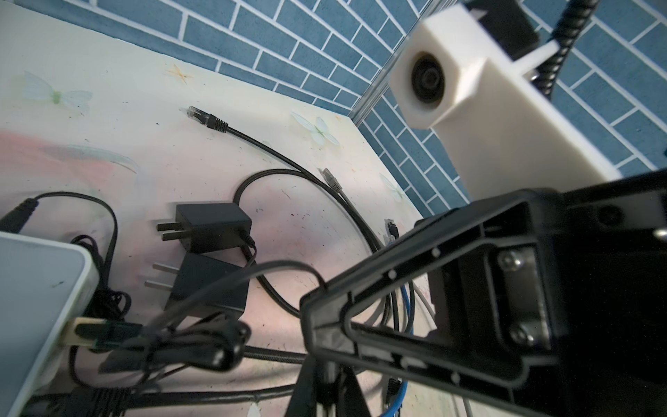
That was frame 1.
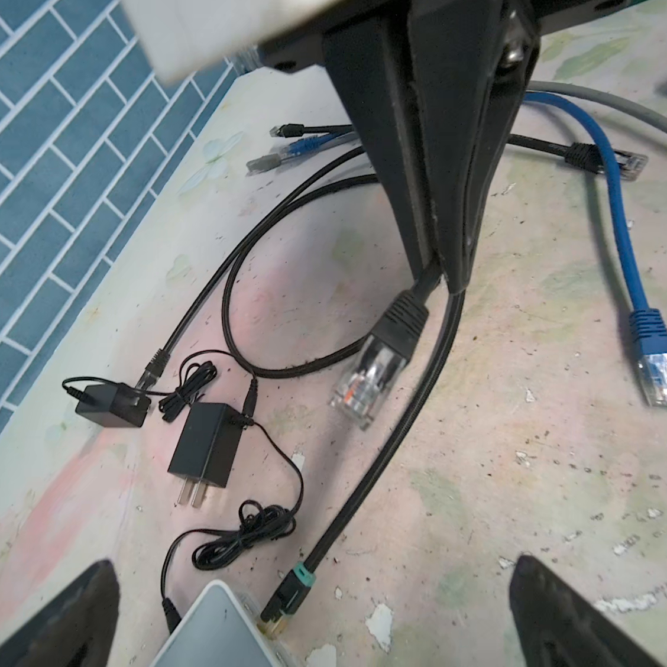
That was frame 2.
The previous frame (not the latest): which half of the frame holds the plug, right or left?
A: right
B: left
B
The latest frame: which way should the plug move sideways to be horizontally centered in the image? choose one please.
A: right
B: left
A
